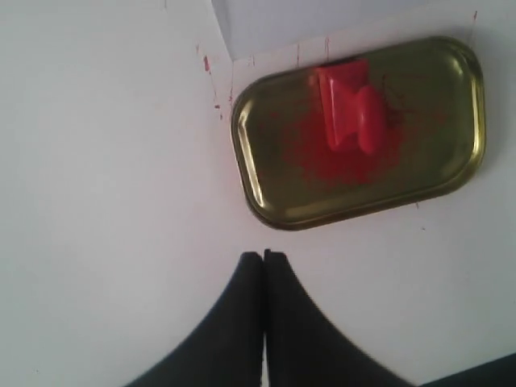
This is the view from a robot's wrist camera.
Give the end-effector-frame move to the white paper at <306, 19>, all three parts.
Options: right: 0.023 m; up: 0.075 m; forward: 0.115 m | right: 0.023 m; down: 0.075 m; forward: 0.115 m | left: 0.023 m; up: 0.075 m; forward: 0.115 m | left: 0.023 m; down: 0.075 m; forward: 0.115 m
right: 0.023 m; up: 0.075 m; forward: 0.115 m

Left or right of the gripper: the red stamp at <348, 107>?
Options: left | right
right

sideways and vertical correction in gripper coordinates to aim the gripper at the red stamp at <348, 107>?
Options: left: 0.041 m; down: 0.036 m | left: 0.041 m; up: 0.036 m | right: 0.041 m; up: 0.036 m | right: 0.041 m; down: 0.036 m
right: 0.041 m; up: 0.036 m

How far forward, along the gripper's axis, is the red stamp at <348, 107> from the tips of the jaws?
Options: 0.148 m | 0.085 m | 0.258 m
0.085 m

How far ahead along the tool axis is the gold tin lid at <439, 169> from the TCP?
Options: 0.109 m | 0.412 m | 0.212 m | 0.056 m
0.109 m

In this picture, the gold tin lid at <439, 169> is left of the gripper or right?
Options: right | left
right

